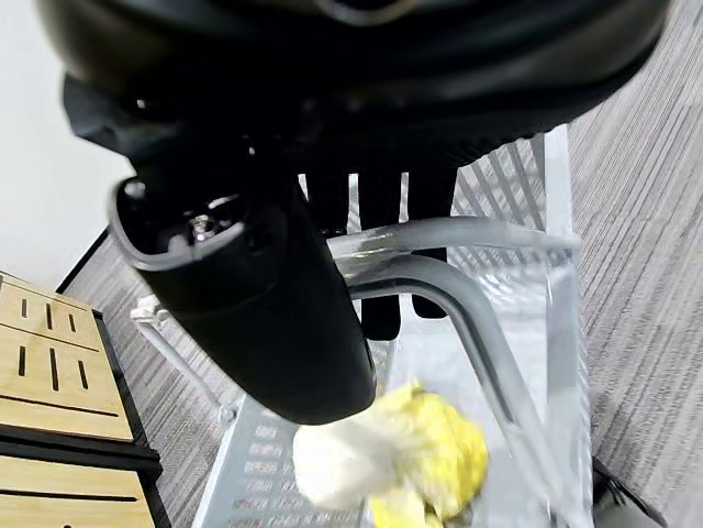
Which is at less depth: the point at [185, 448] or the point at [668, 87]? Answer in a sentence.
Between the point at [185, 448] and the point at [668, 87], the one that comes first in depth is the point at [668, 87].
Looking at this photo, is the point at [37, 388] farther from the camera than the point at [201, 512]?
yes
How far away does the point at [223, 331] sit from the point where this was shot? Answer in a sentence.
The point at [223, 331] appears at a camera distance of 6.2 cm.
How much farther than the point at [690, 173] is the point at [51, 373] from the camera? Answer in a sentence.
Subtracting the depth of the point at [690, 173] from that of the point at [51, 373] gives 58.5 cm.
